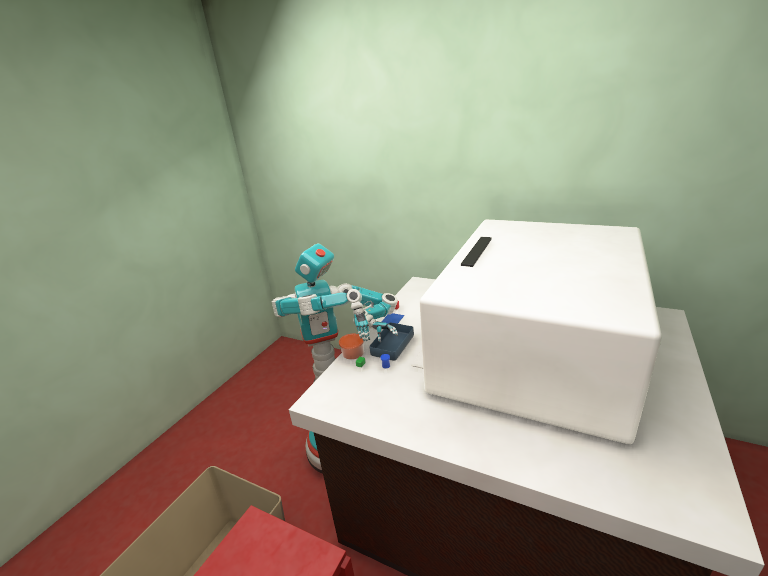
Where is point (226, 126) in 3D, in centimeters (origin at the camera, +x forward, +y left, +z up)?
(281.0, 111.0, 113.8)

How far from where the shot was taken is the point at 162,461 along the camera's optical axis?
8.052ft

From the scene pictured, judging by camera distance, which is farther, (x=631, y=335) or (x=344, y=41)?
(x=344, y=41)

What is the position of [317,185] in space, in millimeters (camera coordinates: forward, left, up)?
(2740, 457, 704)

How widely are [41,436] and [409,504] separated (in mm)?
1921

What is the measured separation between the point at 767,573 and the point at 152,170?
11.767 ft

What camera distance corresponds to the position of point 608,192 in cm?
198.4

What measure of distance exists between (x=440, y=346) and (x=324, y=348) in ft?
2.67

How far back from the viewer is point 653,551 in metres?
1.10

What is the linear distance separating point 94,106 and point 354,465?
2.20 m

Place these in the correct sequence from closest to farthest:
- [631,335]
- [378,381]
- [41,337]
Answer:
[631,335]
[378,381]
[41,337]

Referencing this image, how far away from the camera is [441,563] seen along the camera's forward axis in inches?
62.87

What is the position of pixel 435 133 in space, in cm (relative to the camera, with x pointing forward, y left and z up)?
(223.3, -28.8, 86.5)

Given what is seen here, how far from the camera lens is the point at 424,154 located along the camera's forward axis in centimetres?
231.3

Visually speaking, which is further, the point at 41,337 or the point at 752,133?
the point at 41,337

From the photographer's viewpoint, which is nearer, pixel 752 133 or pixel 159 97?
pixel 752 133

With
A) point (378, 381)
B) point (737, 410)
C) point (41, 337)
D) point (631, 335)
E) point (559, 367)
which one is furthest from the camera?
point (737, 410)

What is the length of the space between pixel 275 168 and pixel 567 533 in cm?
263.7

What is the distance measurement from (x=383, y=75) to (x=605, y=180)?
130.0 cm

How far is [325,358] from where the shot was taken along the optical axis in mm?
2041

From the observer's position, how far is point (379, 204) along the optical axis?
8.496ft

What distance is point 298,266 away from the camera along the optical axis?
175.1 centimetres

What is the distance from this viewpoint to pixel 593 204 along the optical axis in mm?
2037
